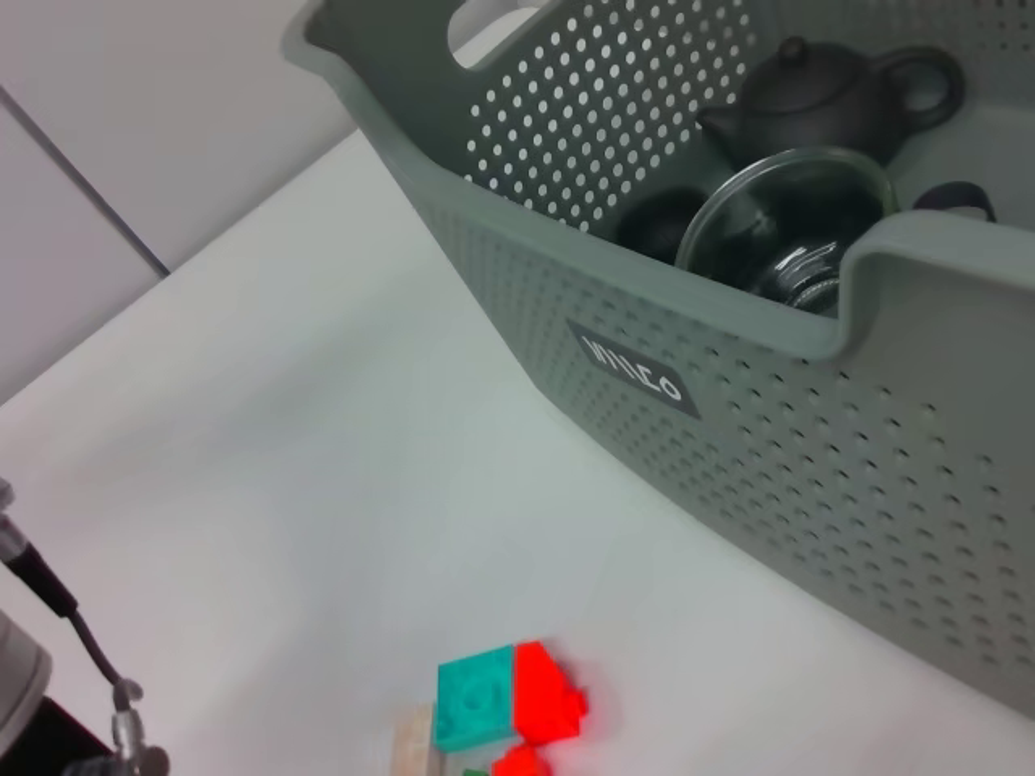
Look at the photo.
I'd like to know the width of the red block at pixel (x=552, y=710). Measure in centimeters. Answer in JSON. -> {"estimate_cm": 2.4}
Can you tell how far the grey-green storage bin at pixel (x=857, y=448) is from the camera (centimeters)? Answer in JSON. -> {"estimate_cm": 22.1}
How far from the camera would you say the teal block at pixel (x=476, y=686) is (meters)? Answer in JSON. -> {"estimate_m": 0.352}
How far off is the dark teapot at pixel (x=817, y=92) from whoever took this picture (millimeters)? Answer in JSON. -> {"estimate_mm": 433}
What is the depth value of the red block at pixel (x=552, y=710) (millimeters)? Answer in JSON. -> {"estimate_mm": 328}
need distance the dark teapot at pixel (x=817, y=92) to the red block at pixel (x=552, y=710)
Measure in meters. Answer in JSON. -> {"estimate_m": 0.286}
